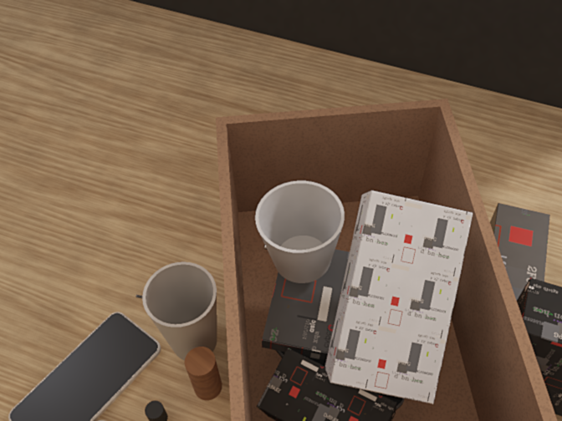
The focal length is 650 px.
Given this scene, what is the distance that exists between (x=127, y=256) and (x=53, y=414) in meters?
0.206

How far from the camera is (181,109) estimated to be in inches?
37.79

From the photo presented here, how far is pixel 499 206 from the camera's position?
2.494 ft

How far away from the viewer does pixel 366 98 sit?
964 millimetres

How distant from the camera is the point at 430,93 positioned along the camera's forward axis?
968 millimetres

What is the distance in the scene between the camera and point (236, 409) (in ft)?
1.732

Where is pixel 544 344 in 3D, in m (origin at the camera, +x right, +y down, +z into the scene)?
(0.239, 0.122, 0.584)

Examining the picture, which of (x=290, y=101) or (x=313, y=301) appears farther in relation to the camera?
(x=290, y=101)

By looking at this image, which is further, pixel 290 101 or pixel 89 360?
pixel 290 101

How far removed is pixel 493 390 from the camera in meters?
0.626

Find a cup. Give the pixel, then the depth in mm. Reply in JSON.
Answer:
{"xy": [300, 228], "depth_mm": 697}

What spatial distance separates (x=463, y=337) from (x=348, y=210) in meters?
0.226

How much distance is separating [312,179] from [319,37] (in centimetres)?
31.4

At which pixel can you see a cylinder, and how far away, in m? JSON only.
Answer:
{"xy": [203, 372], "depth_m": 0.649}

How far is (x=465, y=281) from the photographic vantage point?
0.685 m

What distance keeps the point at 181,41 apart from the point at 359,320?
642 millimetres

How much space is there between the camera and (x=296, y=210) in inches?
26.68

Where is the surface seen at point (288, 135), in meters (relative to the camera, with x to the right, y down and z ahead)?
(0.008, -0.085, 0.735)
